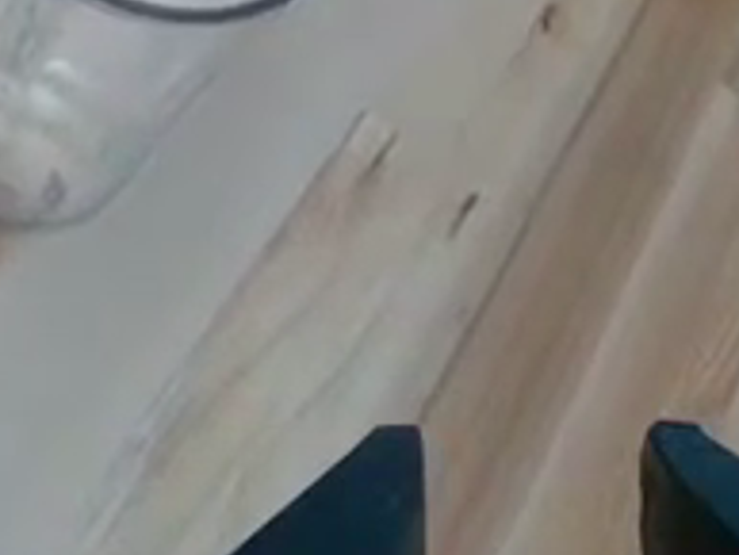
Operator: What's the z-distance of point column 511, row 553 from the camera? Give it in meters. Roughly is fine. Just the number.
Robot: 0.30
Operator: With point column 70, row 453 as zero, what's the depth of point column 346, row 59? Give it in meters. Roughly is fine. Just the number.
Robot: 0.07
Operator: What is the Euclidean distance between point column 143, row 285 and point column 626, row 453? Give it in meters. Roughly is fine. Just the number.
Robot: 0.13
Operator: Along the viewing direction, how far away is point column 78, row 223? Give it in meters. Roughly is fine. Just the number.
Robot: 0.28
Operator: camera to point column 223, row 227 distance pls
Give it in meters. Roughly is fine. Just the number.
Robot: 0.30
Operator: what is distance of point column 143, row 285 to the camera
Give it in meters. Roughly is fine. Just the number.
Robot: 0.28
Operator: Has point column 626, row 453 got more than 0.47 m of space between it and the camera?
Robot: no
